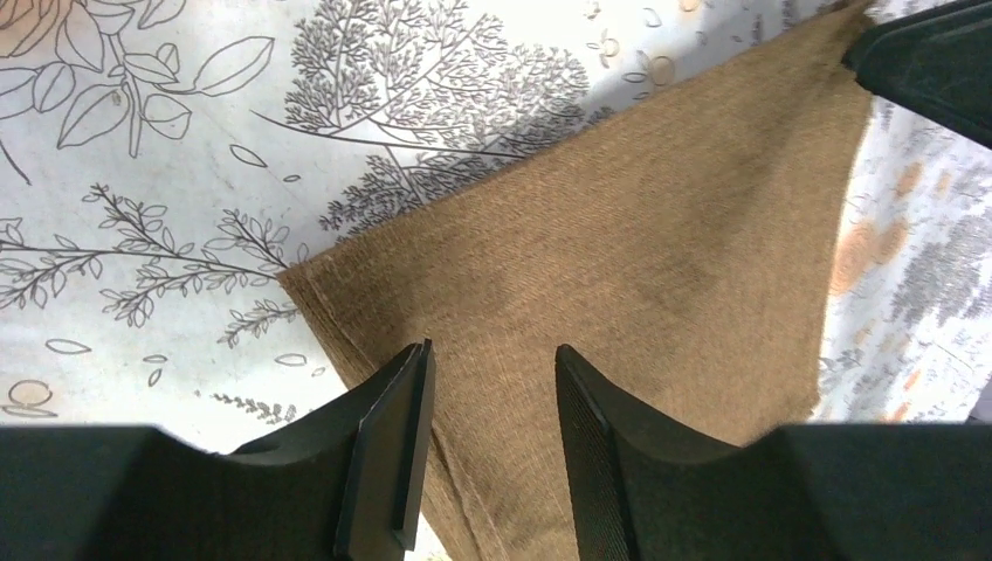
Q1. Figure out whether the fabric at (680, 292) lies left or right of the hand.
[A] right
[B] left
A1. A

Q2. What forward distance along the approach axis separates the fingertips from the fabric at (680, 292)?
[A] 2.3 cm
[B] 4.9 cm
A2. B

